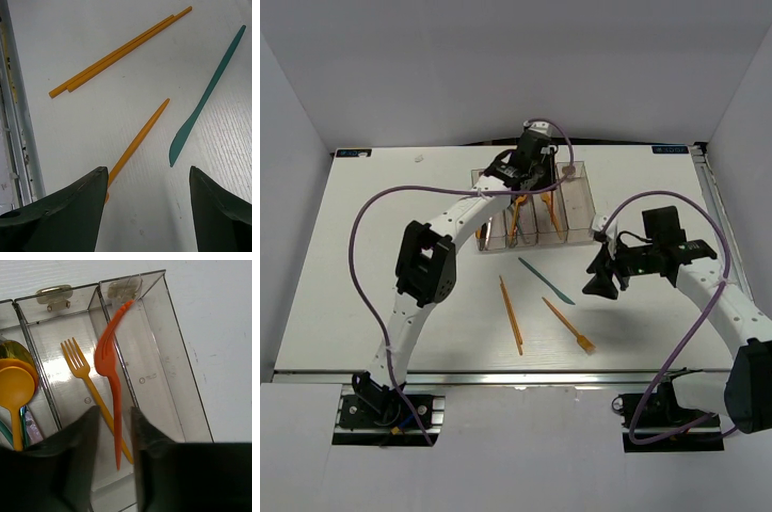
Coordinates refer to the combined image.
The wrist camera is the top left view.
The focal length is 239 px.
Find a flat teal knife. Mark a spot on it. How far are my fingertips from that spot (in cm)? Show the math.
Where the fingertips would meet: at (148, 173), depth ≈ 14.9 cm
Flat teal knife: at (206, 95), depth ≈ 28.1 cm
Ahead = object depth - fingertip depth = 28.1 - 14.9 = 13.2 cm
Right of the fingertips ≈ 6.4 cm
Down from the fingertips ≈ -7.8 cm
Straight-line distance = sqrt(ahead^2 + right^2 + down^2) = sqrt(13.2^2 + 6.4^2 + (-7.8)^2) = 16.6 cm
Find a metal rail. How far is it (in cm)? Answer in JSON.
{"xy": [8, 88], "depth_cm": 32.6}
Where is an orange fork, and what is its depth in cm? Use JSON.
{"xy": [139, 137], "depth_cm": 28.4}
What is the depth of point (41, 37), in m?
0.323
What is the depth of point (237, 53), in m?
0.283
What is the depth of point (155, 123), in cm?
28.6
